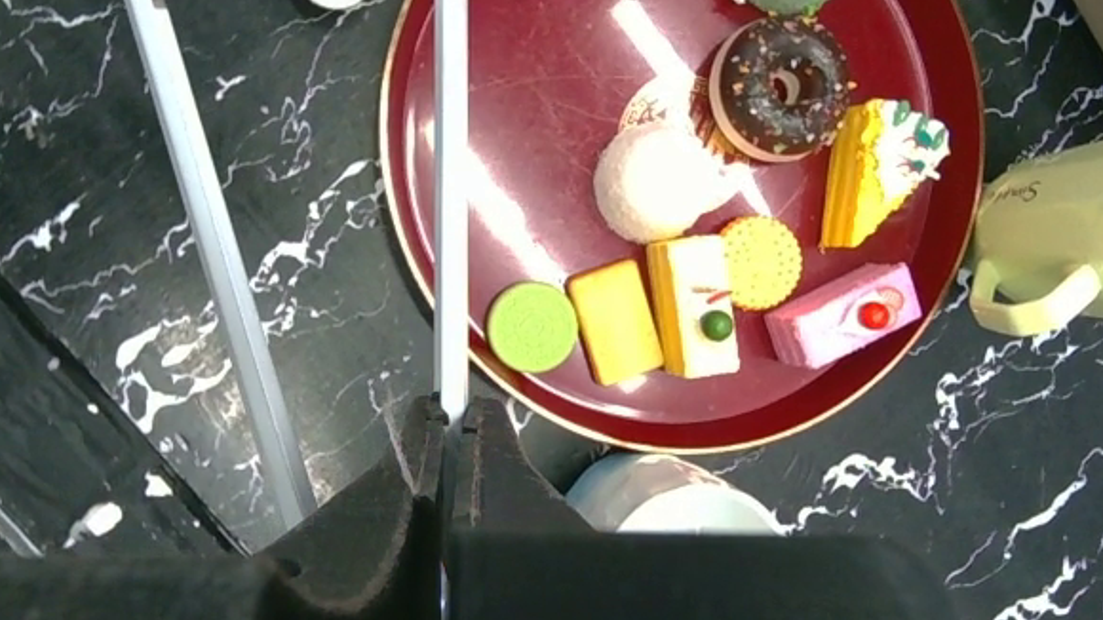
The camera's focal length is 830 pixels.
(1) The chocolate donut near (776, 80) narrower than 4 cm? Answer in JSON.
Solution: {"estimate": false}
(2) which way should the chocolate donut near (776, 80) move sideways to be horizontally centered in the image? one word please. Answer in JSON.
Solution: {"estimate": "left"}
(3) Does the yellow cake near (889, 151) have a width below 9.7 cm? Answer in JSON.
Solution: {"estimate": true}
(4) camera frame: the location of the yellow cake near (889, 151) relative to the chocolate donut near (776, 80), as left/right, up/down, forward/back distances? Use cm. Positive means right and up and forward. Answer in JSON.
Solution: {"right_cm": 4.9, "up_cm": -3.8, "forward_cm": -1.5}
